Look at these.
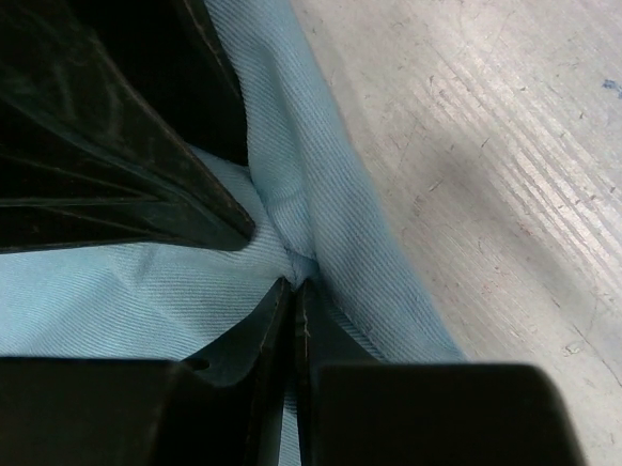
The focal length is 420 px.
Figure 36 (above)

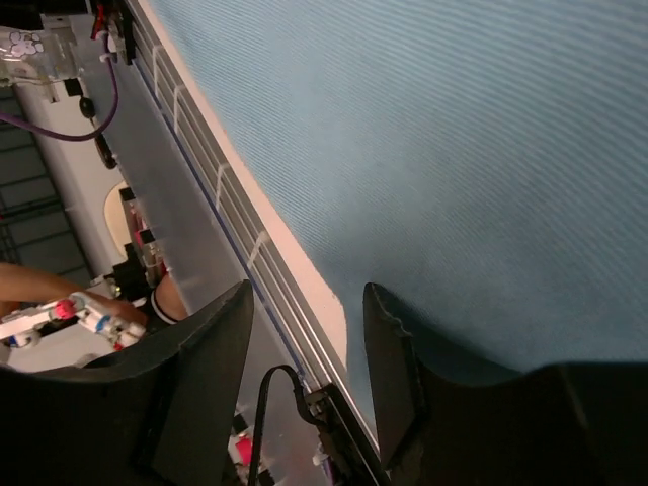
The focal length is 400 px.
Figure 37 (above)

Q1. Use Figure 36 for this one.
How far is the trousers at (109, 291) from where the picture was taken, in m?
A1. Estimated at 0.172 m.

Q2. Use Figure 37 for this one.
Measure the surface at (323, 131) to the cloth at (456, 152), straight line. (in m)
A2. Somewhere around 0.056 m.

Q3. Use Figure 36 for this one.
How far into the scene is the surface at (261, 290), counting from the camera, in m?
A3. Close to 0.150 m.

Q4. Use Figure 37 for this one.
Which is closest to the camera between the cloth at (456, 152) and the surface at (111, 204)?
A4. That would be the cloth at (456, 152).

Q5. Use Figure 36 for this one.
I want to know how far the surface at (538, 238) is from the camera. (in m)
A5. Looks like 0.126 m.

